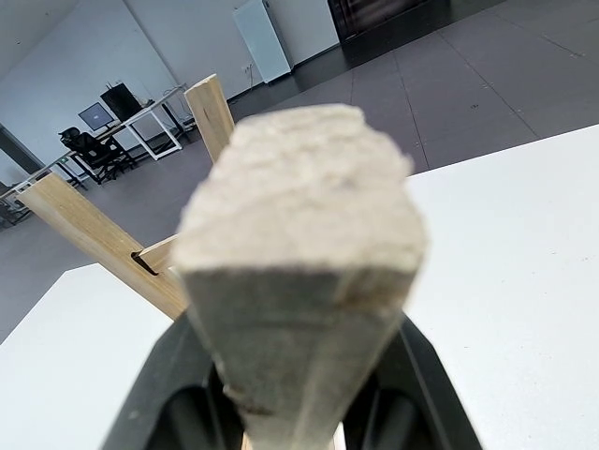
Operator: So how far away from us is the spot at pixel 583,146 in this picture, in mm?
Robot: About 304 millimeters
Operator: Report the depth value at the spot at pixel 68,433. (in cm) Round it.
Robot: About 33 centimeters
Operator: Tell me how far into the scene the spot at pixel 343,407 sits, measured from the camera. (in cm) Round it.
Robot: About 6 centimeters
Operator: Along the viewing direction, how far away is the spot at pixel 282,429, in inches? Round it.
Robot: About 3 inches
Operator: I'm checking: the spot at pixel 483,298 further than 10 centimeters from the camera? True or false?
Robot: True
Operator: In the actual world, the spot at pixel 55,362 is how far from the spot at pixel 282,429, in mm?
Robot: About 559 millimeters
